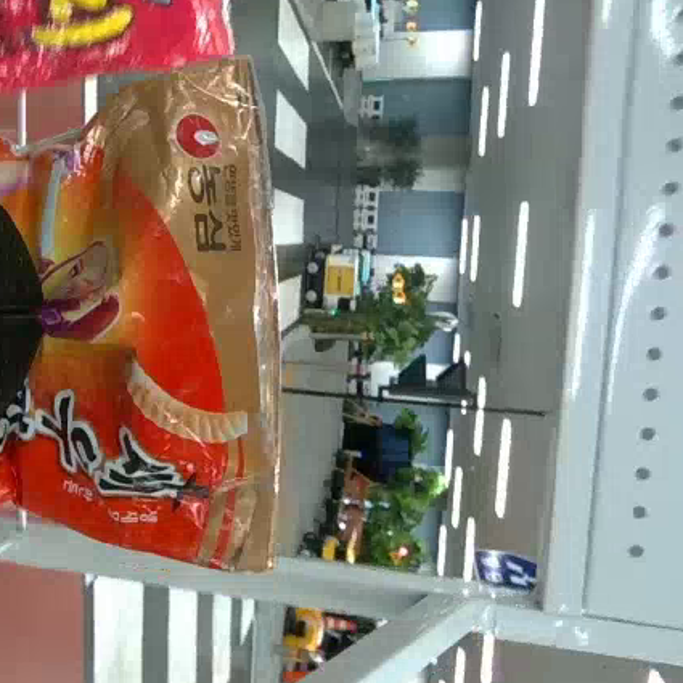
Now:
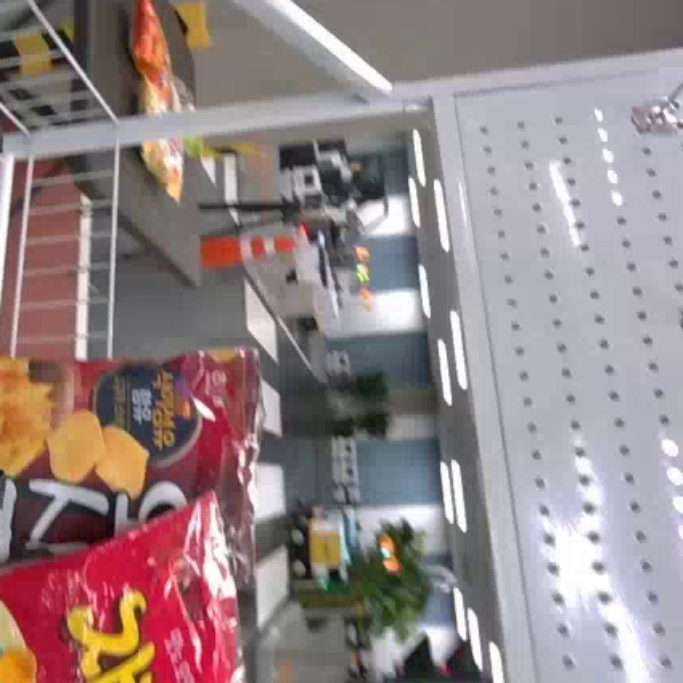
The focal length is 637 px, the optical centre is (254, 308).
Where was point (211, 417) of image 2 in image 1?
out of view
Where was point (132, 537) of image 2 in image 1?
out of view
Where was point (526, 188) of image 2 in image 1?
out of view
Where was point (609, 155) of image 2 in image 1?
out of view
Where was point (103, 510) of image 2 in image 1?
out of view
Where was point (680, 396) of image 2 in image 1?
out of view
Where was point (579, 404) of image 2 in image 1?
out of view
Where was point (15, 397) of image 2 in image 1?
out of view
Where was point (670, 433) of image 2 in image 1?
out of view
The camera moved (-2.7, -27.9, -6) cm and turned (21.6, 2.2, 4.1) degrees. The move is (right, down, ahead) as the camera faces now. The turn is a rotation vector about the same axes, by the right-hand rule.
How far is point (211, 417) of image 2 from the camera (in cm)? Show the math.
Match in image 1: out of view, so can't triangulate
Depth by eye ~ 40.5 cm
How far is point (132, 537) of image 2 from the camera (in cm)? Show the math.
Match in image 1: out of view, so can't triangulate
Depth by eye ~ 35.5 cm
